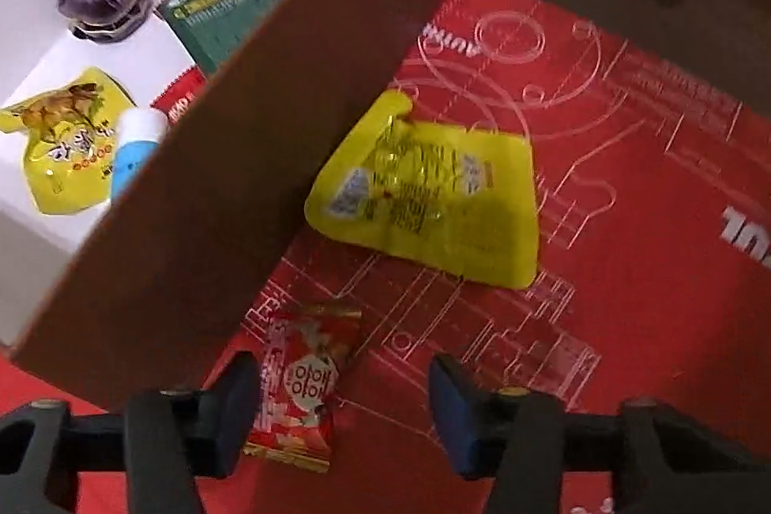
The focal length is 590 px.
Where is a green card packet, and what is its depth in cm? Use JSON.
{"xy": [212, 13], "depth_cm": 30.8}
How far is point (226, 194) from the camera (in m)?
0.20
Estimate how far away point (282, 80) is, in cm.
20.8
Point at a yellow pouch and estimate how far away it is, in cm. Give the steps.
Pixel: (445, 198)
Endpoints: (332, 155), (537, 216)
Span in the image = sqrt((537 - 332)^2 + (216 - 155)^2) = 214 px
Real span ≈ 9.8 cm
Distance from the camera = focal length * real span / span in the image = 590 * 9.8 / 214 = 27.0 cm
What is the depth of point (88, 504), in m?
0.22
